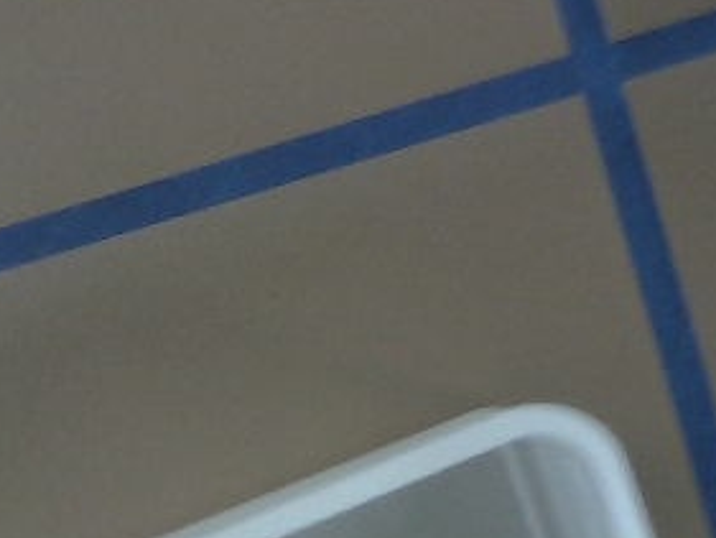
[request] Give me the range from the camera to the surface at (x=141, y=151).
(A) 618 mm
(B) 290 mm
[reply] B
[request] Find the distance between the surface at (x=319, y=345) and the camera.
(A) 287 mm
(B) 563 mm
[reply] A
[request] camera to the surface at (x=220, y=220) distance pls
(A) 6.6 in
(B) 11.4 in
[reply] B
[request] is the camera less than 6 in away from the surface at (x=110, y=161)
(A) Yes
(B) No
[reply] B
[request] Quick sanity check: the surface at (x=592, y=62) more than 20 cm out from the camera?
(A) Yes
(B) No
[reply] A
